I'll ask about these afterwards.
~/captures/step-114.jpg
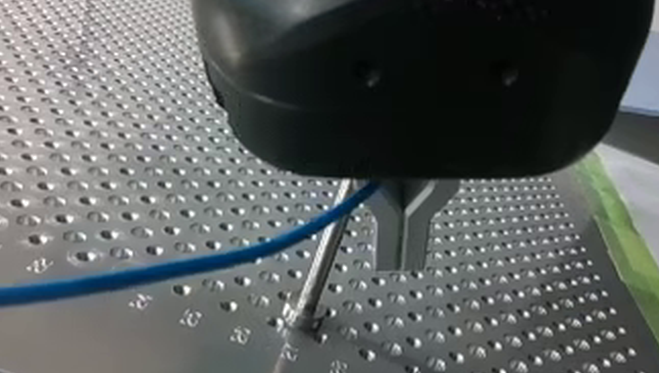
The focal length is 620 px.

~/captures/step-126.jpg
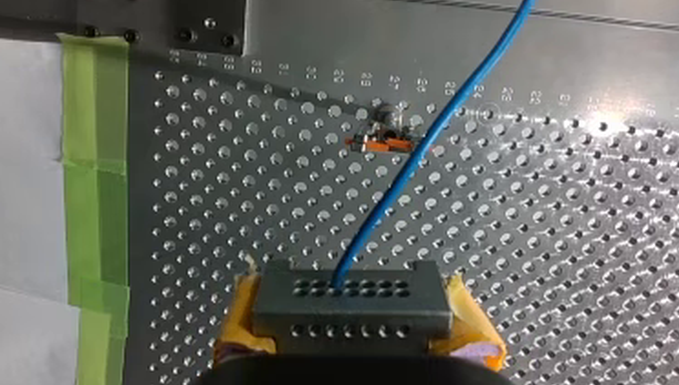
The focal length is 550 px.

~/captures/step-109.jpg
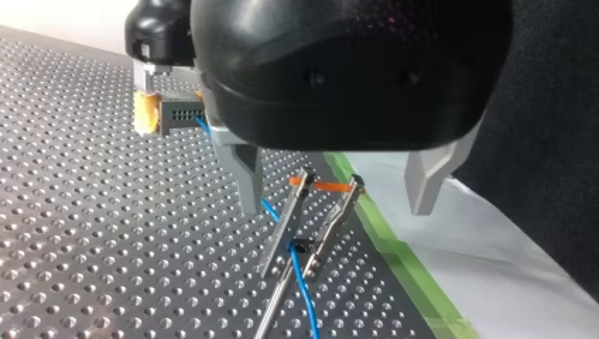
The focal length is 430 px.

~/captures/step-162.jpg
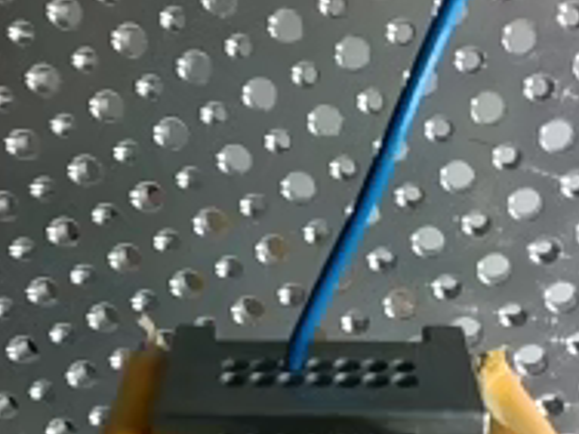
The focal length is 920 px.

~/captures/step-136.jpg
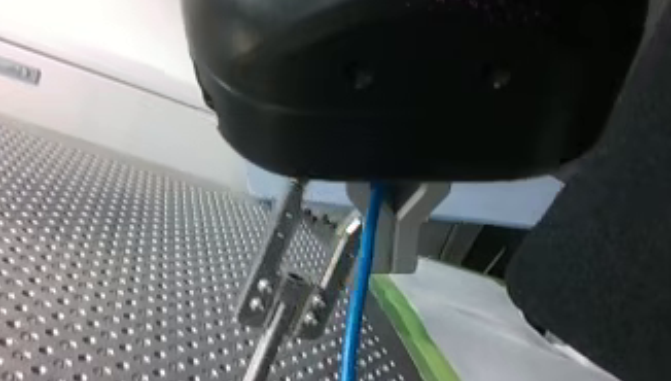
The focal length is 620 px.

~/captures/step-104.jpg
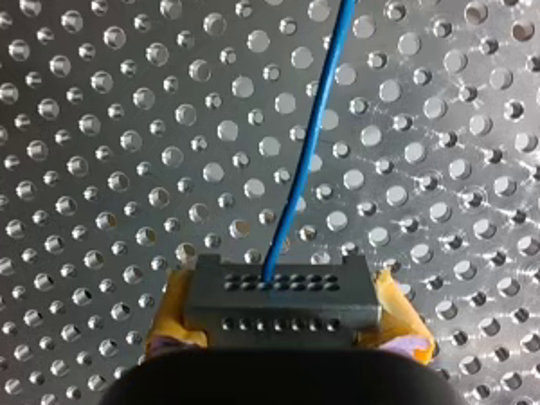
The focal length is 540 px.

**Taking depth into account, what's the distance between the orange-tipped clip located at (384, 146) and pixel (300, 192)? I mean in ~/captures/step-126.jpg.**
0.180 m.

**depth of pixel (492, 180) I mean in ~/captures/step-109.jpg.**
0.804 m.

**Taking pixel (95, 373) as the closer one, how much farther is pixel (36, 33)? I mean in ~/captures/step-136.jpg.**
0.872 m.

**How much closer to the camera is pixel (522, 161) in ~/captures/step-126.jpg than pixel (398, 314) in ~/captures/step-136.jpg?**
0.202 m.

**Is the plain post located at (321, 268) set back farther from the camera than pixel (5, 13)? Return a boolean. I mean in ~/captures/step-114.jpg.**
False

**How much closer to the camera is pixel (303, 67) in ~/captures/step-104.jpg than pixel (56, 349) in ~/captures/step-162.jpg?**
0.050 m.

